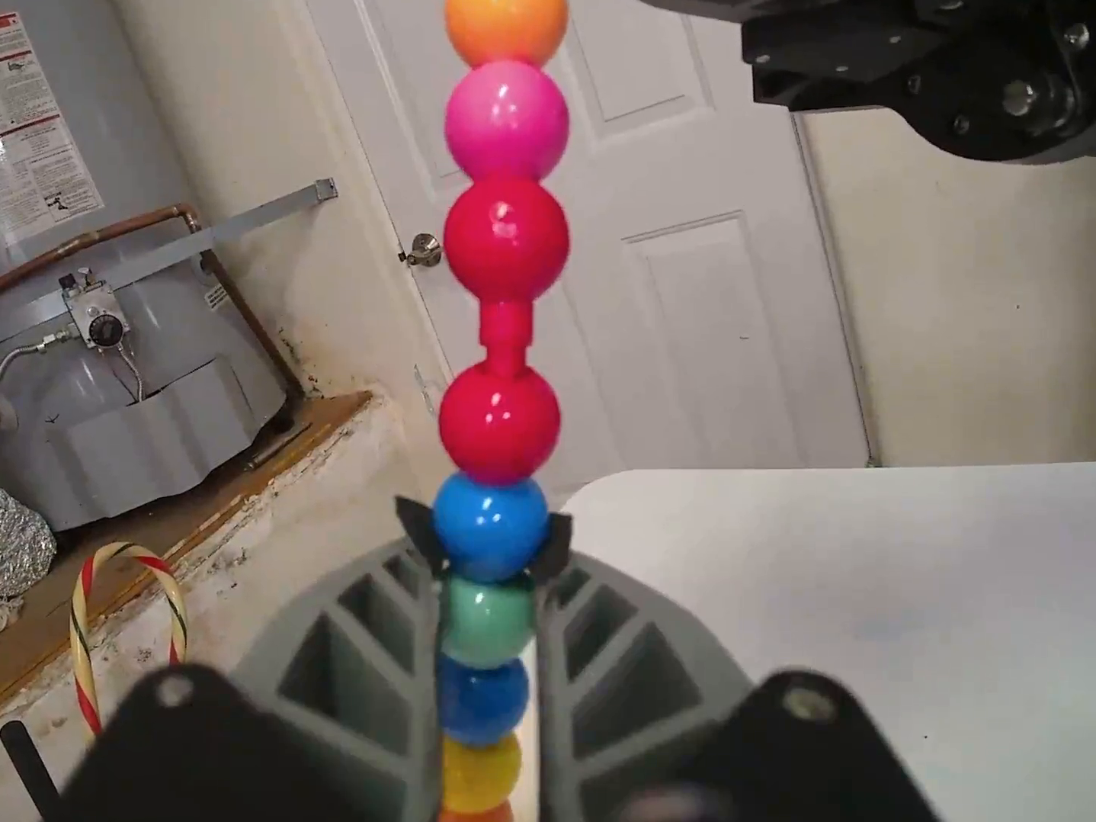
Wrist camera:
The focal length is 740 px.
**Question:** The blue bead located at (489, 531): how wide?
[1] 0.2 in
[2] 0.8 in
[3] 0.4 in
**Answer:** 2

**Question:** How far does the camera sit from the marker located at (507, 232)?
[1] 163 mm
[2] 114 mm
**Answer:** 2

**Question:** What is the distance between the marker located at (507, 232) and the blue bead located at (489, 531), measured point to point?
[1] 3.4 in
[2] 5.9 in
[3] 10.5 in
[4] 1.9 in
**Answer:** 4

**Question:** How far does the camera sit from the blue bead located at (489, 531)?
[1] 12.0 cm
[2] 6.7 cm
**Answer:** 1

